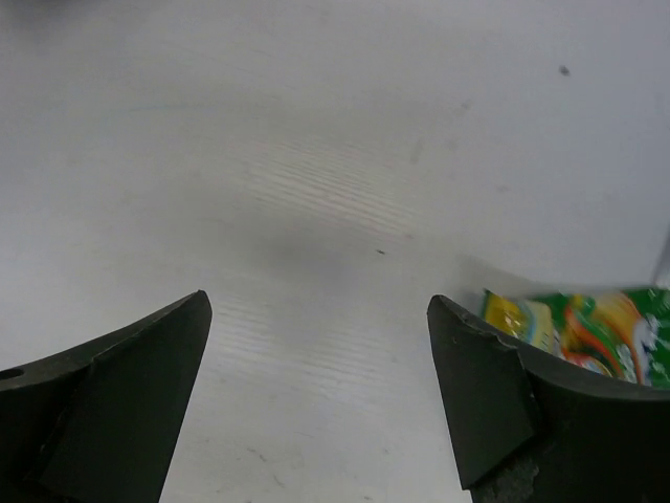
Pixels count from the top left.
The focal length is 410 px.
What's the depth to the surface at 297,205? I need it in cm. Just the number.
26.1
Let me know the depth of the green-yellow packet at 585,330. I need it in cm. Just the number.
27.3
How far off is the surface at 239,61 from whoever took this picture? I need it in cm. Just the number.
24.8
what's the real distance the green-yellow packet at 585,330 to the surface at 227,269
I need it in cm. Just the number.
24.1
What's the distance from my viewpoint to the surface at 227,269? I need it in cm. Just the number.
26.2
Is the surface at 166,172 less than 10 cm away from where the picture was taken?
no
